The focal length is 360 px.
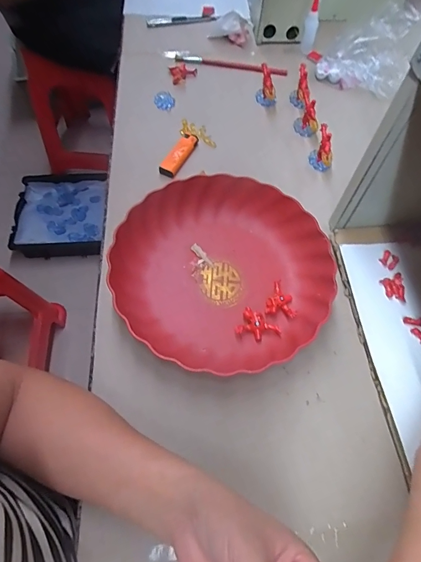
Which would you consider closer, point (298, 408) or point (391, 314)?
point (298, 408)

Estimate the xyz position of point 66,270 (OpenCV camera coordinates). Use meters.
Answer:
(-0.542, -0.039, 1.368)

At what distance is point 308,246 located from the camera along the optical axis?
1.448 feet

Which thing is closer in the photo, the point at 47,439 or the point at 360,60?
the point at 47,439

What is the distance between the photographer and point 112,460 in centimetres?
28.7

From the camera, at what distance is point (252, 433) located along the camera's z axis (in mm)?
365

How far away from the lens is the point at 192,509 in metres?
0.256

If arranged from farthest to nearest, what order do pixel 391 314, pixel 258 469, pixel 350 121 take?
1. pixel 350 121
2. pixel 391 314
3. pixel 258 469

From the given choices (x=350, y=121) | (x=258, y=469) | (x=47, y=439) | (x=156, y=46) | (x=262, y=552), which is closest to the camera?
(x=262, y=552)

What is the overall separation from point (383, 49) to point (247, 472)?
667 millimetres

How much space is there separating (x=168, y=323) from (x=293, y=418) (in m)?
0.167

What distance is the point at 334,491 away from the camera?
35.7 cm

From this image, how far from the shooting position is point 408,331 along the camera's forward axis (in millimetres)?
406

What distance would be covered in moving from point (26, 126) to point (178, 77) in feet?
5.320

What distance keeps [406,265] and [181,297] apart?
276 millimetres

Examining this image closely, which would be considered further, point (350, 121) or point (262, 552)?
point (350, 121)

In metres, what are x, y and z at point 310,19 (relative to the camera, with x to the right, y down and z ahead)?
(0.173, -0.452, 0.629)

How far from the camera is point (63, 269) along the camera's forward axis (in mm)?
1373

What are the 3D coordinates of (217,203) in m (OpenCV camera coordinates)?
(0.009, -0.102, 0.481)

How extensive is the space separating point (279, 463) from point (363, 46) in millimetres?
657

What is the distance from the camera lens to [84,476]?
29.1cm

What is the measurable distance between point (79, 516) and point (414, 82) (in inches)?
18.83

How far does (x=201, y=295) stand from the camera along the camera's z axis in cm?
43.4
